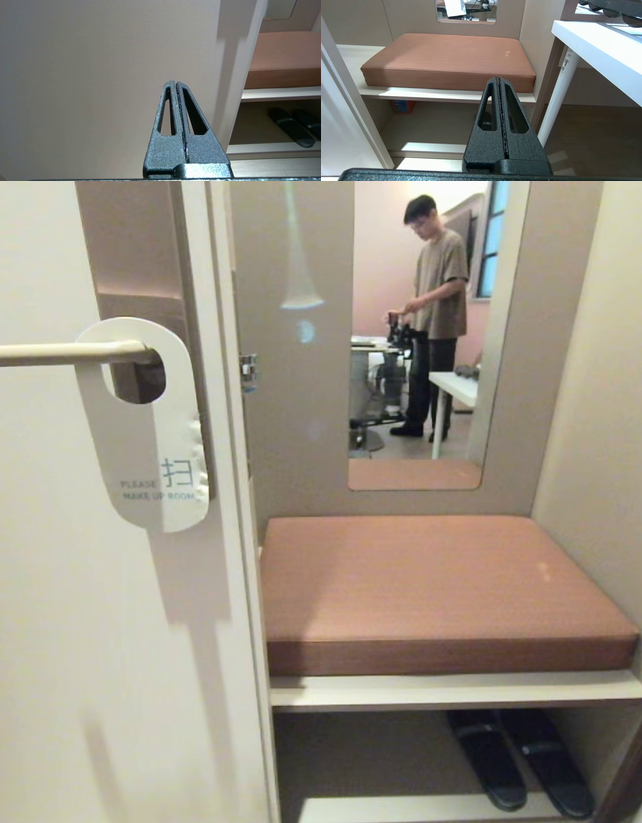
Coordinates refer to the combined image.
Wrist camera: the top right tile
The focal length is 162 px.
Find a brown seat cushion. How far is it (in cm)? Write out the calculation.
Position in the image: (451, 57)
Opposite edges: (370, 58), (531, 66)
Size in the image = √((531 - 370)² + (66 - 58)²) = 161 px
Actual size ≈ 64.4 cm
Depth = focal length × actual size / size in the image = 162 × 64.4 / 161 = 64.8 cm
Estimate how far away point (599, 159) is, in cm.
88.1
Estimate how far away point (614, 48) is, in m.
0.272
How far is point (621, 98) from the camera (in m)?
1.282
